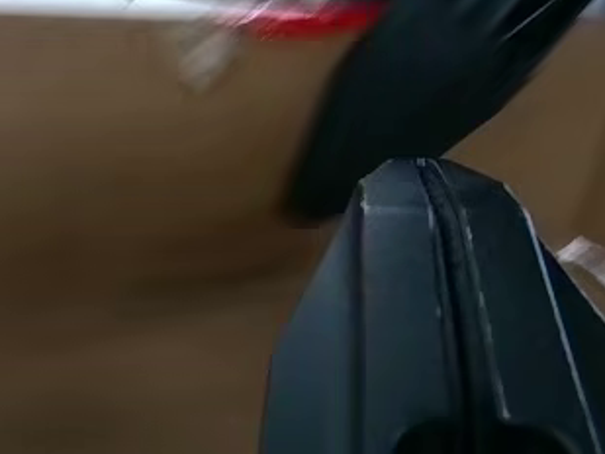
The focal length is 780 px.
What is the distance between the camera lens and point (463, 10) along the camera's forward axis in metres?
0.111

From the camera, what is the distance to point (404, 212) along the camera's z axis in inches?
2.93

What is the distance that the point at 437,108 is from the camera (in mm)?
117

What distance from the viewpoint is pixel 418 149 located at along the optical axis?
12.0cm

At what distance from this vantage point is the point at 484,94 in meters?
0.115

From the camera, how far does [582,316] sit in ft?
0.213

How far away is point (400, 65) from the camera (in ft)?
0.385

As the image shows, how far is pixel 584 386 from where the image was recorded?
0.059 m
